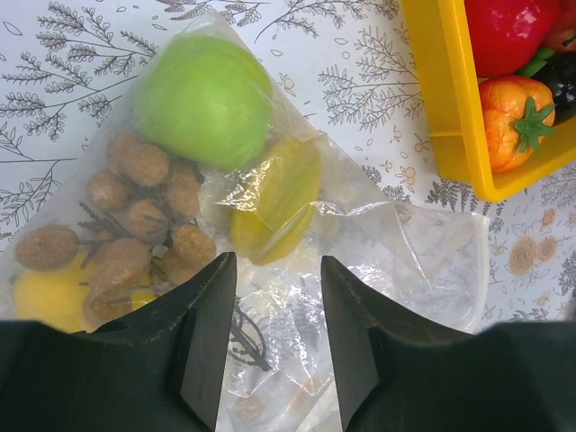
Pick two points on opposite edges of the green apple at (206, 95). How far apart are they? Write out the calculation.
Physical size: about 6.9 cm
Edge pixels: (186, 158), (225, 41)
Size in pixels = sqrt((225 - 186)^2 + (158 - 41)^2) = 123 px
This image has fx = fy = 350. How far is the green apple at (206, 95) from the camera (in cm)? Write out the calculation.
Depth = focal length * physical size / size in pixels = 350 * 6.9 / 123 = 19.6 cm
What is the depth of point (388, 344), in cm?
6.0
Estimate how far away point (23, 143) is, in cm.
21.7
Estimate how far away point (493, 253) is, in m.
0.383
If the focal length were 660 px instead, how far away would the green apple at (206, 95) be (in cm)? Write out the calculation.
Depth = focal length * physical size / size in pixels = 660 * 6.9 / 123 = 37.0 cm
